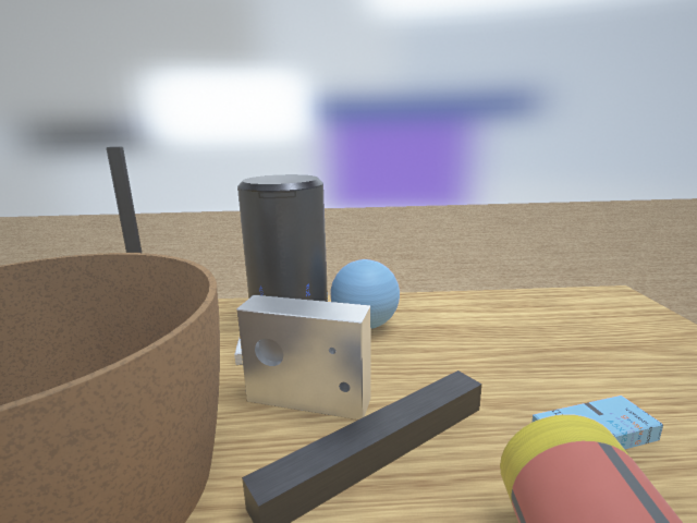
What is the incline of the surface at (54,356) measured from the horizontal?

Around 80 deg

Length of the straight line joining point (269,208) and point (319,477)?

Around 181 millimetres

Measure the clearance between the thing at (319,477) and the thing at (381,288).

Around 83 millimetres

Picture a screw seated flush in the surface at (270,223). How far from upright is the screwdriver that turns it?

Around 90 deg

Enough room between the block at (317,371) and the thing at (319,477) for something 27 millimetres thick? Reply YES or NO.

NO

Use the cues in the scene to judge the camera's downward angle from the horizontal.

Around 18 deg

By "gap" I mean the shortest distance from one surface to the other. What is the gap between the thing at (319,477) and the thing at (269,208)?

Around 122 millimetres

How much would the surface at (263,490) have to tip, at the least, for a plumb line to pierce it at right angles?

Around 0 deg

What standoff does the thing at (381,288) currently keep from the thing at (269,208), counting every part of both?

Around 4 millimetres

